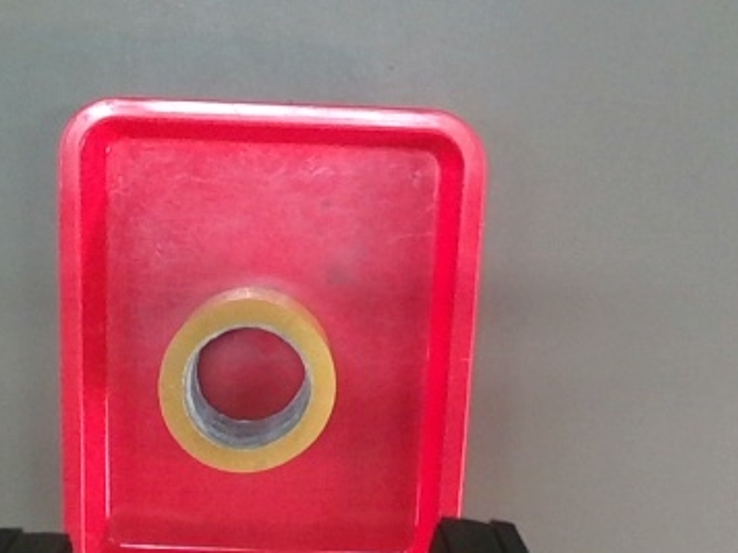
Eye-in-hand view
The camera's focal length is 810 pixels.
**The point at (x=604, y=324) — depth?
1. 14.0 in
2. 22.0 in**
2.

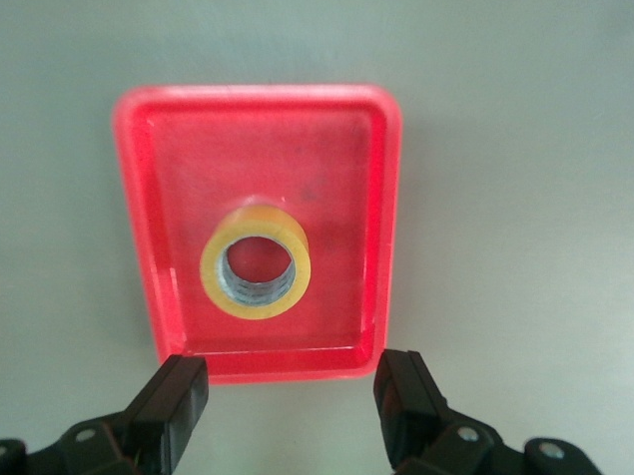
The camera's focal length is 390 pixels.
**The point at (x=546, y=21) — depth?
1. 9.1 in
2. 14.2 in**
2.

